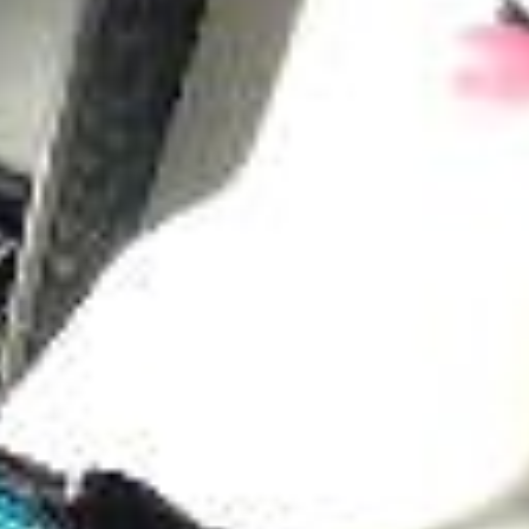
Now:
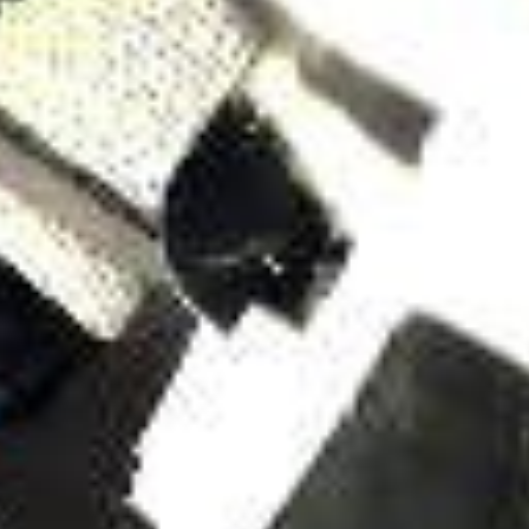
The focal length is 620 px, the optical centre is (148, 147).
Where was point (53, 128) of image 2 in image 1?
out of view
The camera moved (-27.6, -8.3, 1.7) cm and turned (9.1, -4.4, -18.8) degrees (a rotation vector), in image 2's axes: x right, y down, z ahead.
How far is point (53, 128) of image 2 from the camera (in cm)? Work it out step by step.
Same point in image 1: out of view, so can't triangulate
Depth by eye ≈ 89.7 cm
